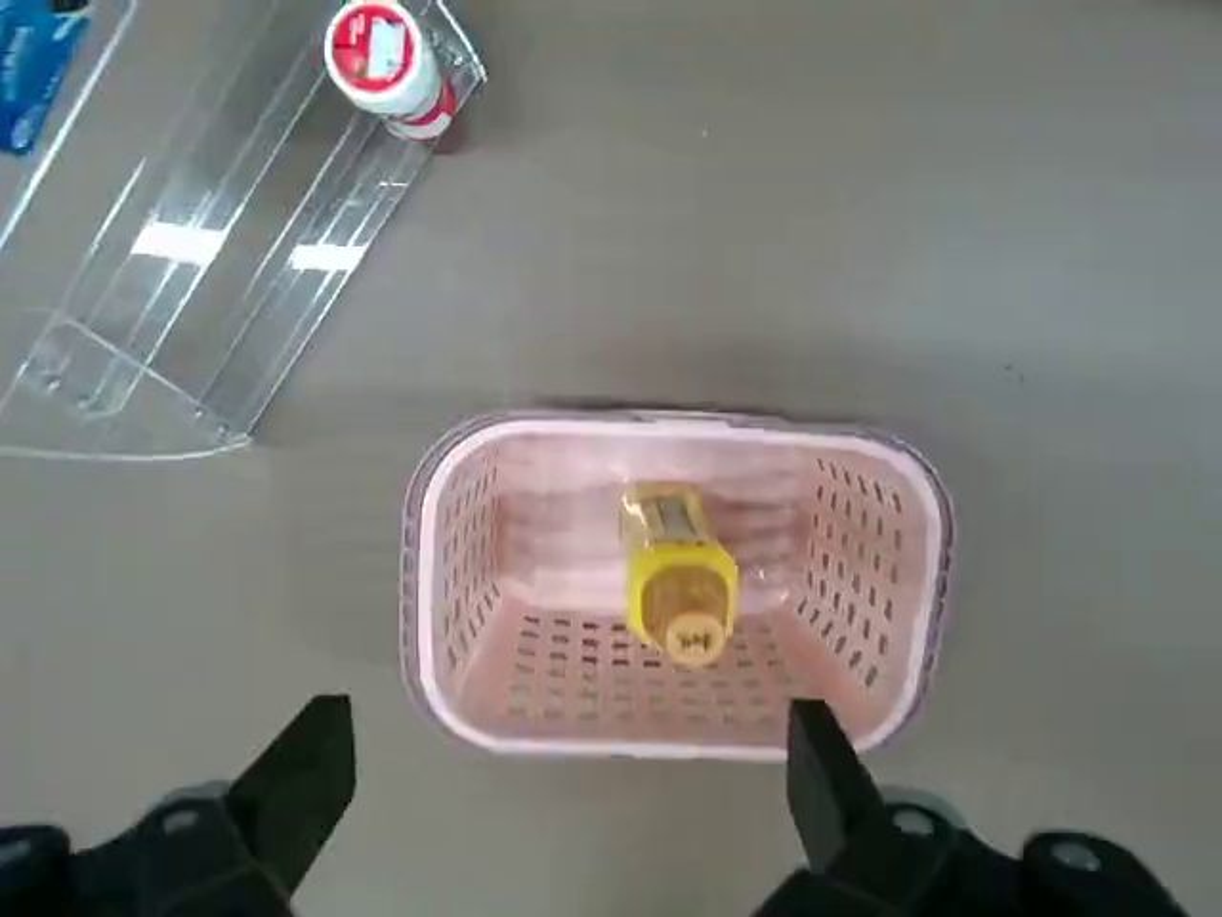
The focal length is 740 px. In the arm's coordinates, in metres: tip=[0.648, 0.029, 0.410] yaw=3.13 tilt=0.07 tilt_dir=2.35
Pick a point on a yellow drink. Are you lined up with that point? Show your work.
Yellow drink: pixel (682, 587)
Going straight down, the gripper lands at: (583, 440)
Gap right in the picture ≈ 0.052 m
Gap up in the picture ≈ -0.053 m
Picture right, in the arm's axes = (cos(yaw), sin(yaw)) = (cos(3.13), sin(3.13)) = (-1.000, 0.012)
Picture up, in the arm's axes = (-sin(yaw), cos(yaw)) = (-0.012, -1.000)
Move = gap right · picture right + gap up · picture up = 0.052 · (-1.000, 0.012) + (-0.053) · (-0.012, -1.000) = (-0.051, 0.054) m
Target = tip + move = (0.648, 0.029) + (-0.051, 0.054) = (0.597, 0.083) m
Distance to move = √((-0.051)² + 0.054²) = 0.074 m
Lined up (within 0.02 m)? 0.074 ≥ 0.02, so no
